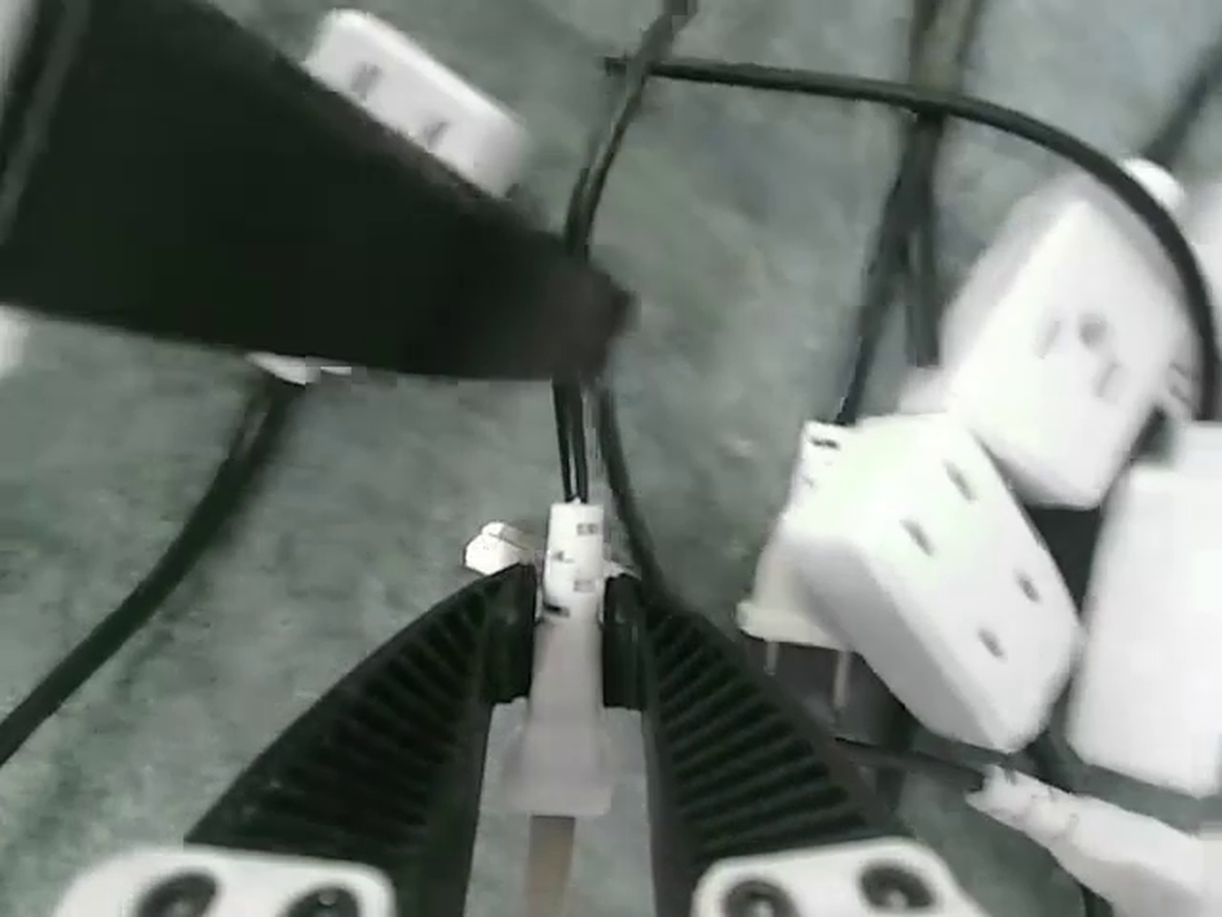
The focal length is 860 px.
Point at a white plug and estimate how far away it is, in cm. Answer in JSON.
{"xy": [927, 564], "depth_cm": 12.7}
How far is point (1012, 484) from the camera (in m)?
0.142
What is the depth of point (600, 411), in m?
0.155
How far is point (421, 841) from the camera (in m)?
0.080
